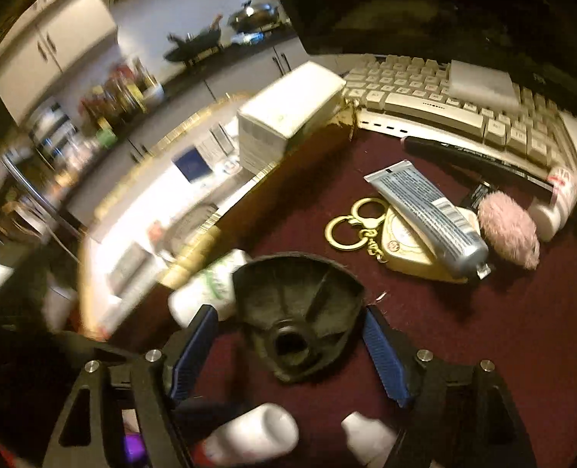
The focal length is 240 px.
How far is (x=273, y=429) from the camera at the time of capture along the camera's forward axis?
0.249 feet

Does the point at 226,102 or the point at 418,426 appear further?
the point at 226,102

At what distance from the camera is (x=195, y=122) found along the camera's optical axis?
0.306 metres

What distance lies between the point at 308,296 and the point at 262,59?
1.136m

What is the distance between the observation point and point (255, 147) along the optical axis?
0.170 m

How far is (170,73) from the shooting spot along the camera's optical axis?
1002 mm

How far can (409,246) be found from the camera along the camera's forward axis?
0.118 m

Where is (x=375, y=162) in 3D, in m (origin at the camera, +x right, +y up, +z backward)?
(0.075, 0.063, -0.188)

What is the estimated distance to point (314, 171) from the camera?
200 millimetres

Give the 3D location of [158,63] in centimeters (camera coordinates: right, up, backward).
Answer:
(-73.2, 97.8, -92.6)

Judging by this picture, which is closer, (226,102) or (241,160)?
(241,160)

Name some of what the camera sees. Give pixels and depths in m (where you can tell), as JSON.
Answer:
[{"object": "black ribbed disc", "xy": [298, 314], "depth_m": 0.103}, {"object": "maroon mat", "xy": [484, 348]}]

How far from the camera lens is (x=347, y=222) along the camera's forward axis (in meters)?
0.163

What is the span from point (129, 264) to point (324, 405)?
0.581 feet

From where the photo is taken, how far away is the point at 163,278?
0.137 metres

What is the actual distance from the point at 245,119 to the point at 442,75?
23.4 centimetres

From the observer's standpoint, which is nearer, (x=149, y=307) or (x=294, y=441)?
(x=294, y=441)

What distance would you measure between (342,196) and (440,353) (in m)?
0.130
